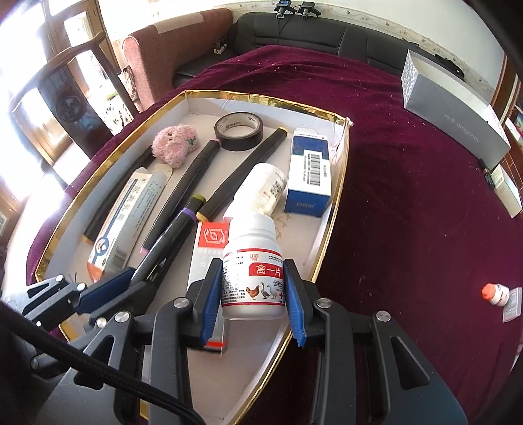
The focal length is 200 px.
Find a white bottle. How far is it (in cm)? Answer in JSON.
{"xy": [253, 294], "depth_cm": 9.3}
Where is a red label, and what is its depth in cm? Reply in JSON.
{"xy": [257, 269], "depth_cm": 10.0}
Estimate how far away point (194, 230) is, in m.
0.171
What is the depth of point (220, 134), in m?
0.212
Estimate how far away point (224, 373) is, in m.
0.113
